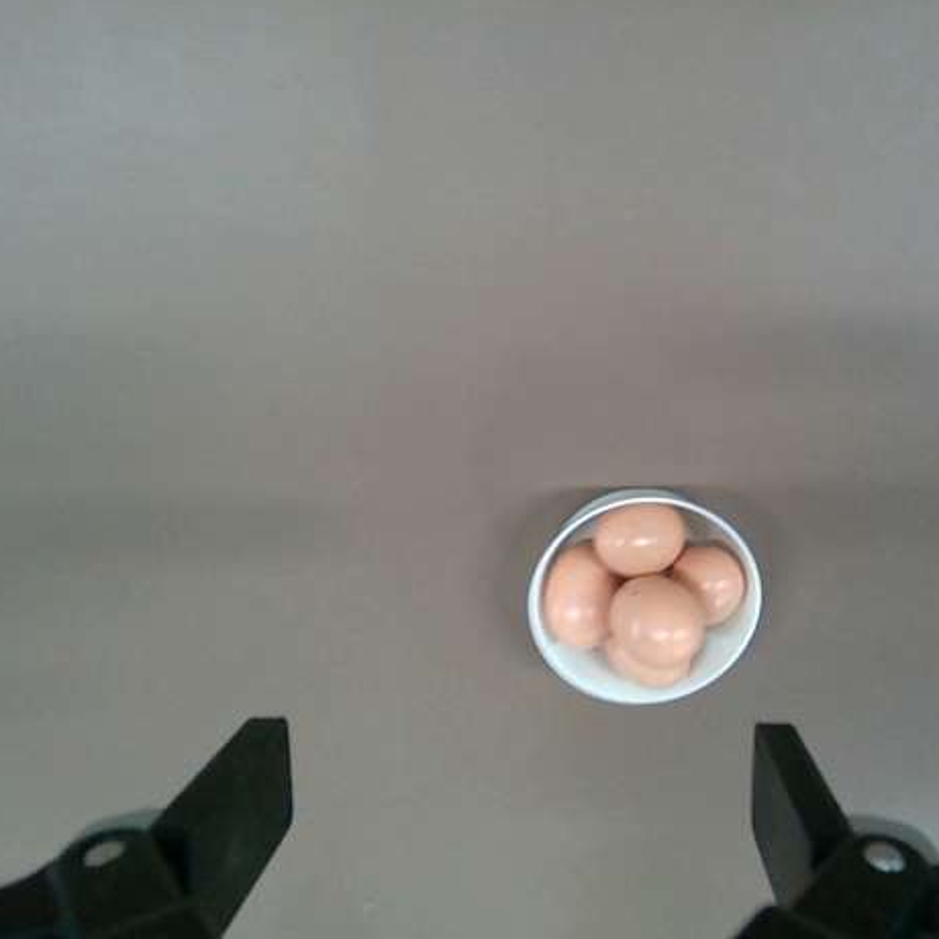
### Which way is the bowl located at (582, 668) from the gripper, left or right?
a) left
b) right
b

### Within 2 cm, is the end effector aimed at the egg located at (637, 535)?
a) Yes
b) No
b

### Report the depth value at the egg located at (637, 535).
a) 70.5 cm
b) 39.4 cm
b

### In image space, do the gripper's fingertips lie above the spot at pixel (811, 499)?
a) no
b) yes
a

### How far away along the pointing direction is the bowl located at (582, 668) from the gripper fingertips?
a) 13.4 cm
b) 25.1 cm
b

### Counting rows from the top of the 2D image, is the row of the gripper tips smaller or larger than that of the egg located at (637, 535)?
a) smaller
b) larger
b

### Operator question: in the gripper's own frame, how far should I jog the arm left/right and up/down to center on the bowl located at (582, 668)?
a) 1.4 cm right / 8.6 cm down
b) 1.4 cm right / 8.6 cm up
a

